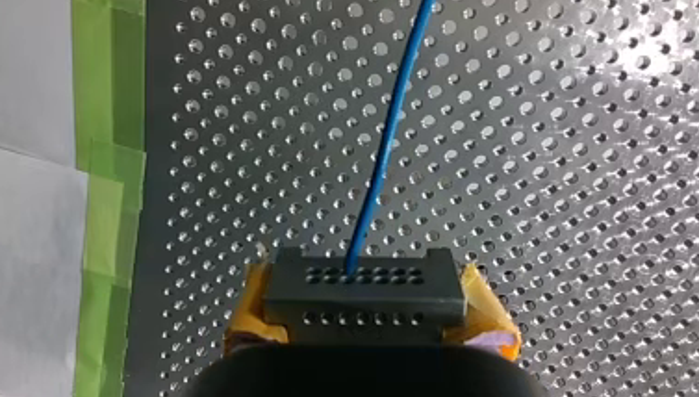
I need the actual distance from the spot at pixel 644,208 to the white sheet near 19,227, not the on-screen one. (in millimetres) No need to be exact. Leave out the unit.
460
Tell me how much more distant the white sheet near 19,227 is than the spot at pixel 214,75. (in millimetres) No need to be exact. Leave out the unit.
62
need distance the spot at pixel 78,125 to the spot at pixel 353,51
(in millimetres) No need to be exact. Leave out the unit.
202
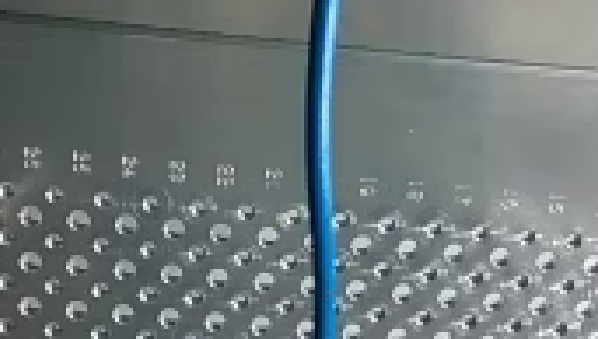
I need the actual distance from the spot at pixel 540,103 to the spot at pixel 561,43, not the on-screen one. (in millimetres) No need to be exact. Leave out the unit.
25
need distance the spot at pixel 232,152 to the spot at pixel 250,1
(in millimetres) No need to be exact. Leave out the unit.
60
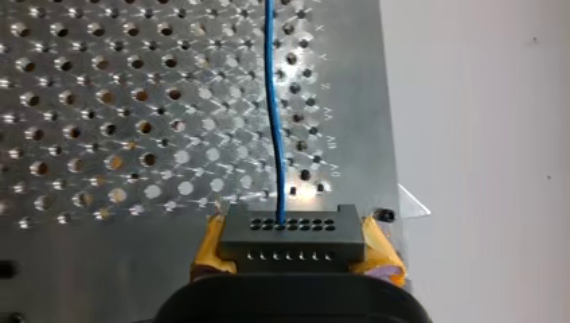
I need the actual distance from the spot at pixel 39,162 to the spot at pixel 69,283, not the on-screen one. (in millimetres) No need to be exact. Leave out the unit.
72
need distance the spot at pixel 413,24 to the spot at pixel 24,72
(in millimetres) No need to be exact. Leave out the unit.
268
